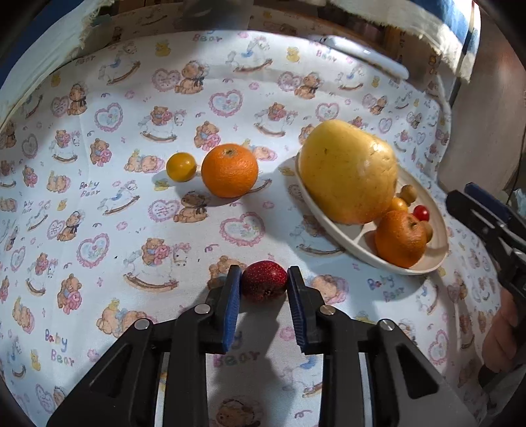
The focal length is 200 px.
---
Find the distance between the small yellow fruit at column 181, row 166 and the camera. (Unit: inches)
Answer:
~6.7 inches
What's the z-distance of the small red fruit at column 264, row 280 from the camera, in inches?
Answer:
~4.2 inches
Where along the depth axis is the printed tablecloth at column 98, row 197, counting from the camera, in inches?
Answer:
~6.2 inches
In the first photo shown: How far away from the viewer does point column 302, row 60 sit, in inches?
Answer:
~6.6 inches
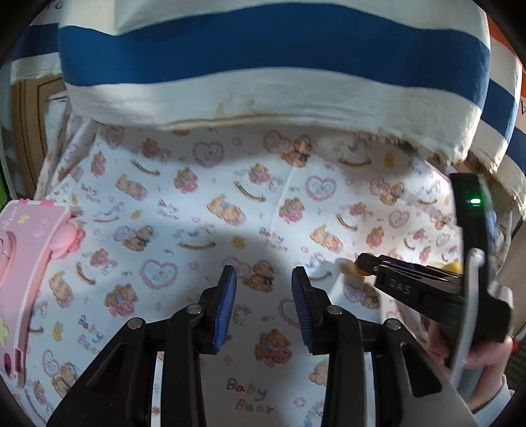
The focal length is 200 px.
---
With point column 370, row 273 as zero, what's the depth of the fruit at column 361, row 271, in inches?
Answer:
~1.2 inches
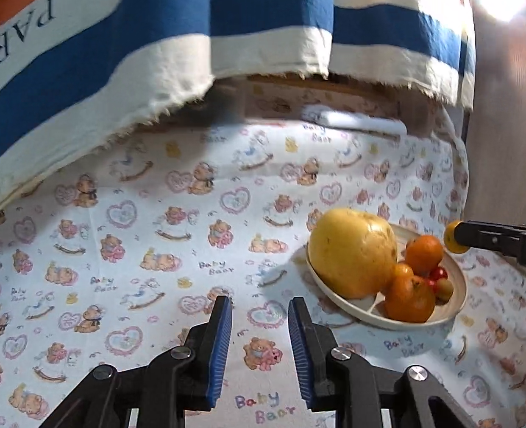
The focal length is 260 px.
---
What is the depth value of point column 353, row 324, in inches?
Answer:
~8.3 inches
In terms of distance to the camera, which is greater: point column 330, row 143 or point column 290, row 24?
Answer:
point column 330, row 143
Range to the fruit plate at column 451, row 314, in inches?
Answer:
~7.2 inches
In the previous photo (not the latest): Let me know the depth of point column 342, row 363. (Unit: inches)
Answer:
~1.9 inches
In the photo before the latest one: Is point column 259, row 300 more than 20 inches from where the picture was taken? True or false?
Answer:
false
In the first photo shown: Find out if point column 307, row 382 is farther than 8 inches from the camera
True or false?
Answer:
false
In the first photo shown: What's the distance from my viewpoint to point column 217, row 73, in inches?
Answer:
~6.3 inches
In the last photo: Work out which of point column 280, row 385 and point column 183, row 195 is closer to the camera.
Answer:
point column 280, row 385
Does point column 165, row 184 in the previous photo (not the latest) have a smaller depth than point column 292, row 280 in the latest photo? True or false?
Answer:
true
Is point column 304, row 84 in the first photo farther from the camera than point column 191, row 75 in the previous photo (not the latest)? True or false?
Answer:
true
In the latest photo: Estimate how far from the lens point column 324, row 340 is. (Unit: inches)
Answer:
~3.3 inches
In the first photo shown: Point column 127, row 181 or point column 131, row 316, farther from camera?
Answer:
point column 127, row 181
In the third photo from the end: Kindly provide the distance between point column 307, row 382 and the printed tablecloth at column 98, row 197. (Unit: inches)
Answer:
~9.4 inches
